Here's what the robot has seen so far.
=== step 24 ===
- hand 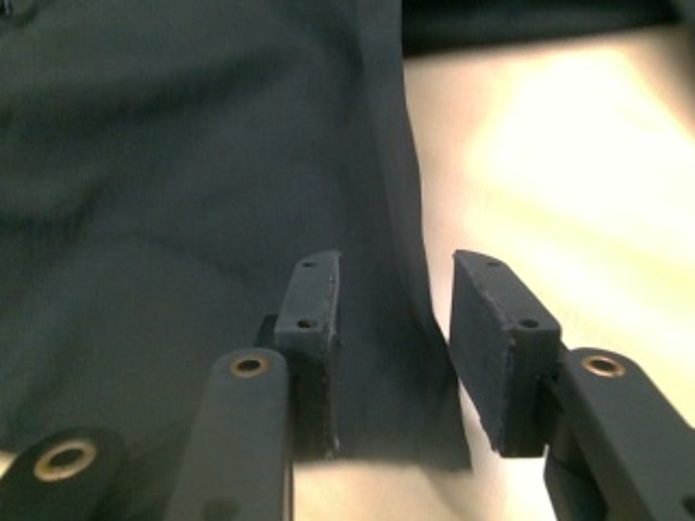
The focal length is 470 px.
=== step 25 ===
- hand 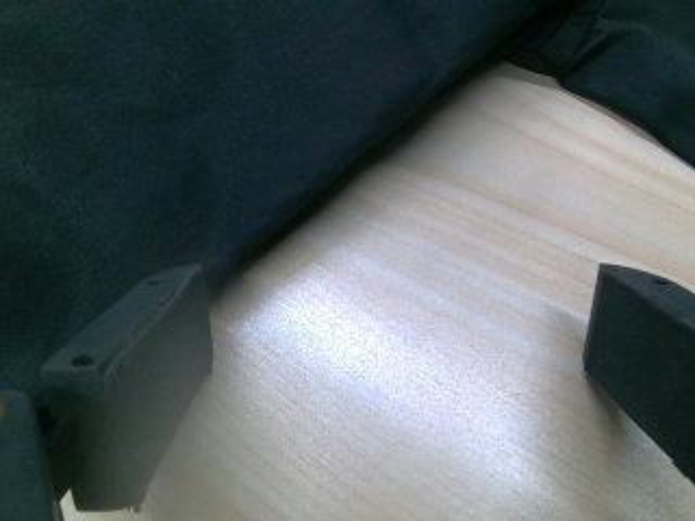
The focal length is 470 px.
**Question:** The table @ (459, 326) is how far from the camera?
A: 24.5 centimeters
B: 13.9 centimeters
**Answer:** B

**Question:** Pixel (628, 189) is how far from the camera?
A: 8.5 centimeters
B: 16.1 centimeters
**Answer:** B

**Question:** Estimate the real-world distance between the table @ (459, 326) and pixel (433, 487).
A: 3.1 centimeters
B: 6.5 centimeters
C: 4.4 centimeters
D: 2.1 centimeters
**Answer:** C

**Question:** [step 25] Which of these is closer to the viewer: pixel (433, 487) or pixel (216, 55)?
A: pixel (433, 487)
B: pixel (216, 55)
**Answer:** A

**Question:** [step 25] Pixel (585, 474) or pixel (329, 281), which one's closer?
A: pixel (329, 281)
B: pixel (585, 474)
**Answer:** B

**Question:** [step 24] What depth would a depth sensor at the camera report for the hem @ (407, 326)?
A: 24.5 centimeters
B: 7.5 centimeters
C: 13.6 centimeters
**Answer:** C

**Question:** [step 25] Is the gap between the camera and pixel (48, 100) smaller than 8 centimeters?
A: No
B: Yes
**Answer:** A

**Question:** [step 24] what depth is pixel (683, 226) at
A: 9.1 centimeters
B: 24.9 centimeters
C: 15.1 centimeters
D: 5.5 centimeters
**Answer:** C

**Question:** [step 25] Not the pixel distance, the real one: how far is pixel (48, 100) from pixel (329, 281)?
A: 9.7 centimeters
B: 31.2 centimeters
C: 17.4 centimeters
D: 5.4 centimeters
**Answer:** A

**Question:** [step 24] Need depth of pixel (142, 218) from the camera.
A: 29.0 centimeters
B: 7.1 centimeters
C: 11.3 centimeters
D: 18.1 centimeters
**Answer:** D

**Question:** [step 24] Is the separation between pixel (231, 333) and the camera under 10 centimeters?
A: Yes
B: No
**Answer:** B

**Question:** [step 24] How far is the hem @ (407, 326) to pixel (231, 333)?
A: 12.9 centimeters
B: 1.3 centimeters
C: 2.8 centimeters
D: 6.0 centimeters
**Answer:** D

